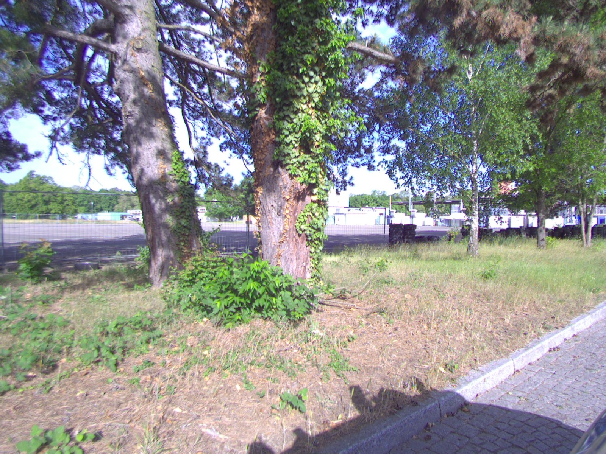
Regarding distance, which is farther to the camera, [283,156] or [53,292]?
[53,292]

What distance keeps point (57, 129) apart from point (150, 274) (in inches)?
311

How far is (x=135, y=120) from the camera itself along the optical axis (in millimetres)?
5946

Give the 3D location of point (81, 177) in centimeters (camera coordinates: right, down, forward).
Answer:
(-632, -138, 1097)

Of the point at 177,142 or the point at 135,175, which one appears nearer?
the point at 135,175

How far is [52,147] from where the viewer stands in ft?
31.4

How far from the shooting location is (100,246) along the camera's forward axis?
17655 mm

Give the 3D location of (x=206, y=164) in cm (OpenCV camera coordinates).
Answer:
(-294, -186, 1161)

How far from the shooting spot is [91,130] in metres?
11.3

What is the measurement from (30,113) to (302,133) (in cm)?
759

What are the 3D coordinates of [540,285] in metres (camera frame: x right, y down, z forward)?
(3.97, 0.95, 6.16)

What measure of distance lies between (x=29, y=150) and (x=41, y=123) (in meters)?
1.70

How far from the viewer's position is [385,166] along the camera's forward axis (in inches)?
513

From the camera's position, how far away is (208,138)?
12.0 meters

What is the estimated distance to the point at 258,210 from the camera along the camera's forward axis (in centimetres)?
485

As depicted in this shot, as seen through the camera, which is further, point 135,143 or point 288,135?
point 135,143

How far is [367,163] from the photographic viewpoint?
12.0 meters

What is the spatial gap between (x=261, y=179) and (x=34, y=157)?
32.0 feet

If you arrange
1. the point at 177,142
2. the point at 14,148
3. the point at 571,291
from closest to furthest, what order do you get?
the point at 177,142
the point at 571,291
the point at 14,148

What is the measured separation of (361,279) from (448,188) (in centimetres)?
1068

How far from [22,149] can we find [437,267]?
10980 millimetres

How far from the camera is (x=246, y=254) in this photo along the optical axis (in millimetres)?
4272

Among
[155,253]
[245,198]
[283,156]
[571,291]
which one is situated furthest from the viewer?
[571,291]
